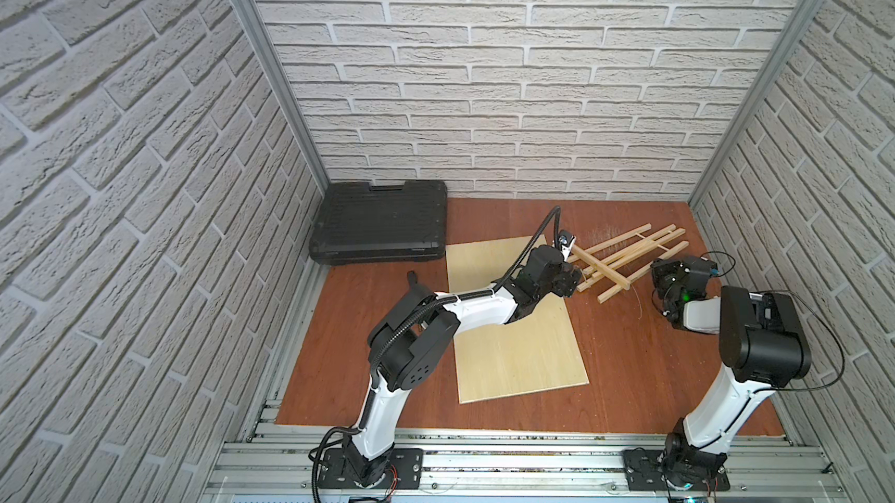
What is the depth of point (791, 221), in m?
0.857
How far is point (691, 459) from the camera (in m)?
0.657
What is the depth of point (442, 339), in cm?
51.5
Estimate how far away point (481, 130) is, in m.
1.071
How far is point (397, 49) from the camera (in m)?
0.893
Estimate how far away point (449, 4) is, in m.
0.815
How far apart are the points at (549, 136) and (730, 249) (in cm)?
60.9
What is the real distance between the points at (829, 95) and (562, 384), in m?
0.820
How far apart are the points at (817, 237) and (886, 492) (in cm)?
46.4
